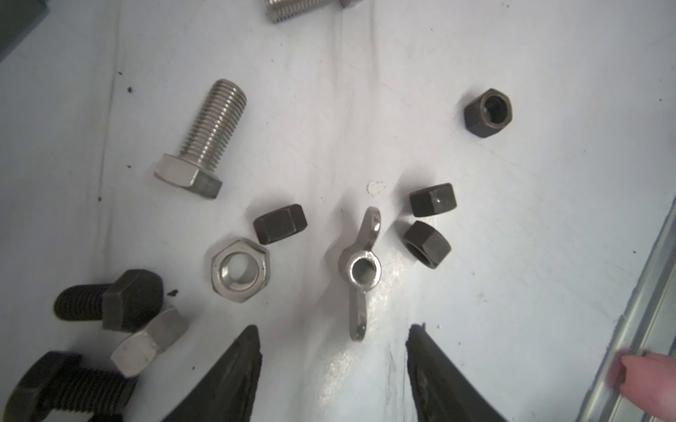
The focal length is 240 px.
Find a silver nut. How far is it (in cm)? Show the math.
Position in the image: (238, 291)
Opposite edges: (224, 249), (257, 292)
Size in pixels = √((257 − 224)² + (292 − 249)²) = 54 px
Physical size ≈ 2.3 cm
Distance = focal length × physical size ÷ size in pixels = 240 × 2.3 ÷ 54 = 10.2 cm
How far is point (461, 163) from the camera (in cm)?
13.7
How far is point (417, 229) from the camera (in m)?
0.12
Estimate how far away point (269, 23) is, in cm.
12.4
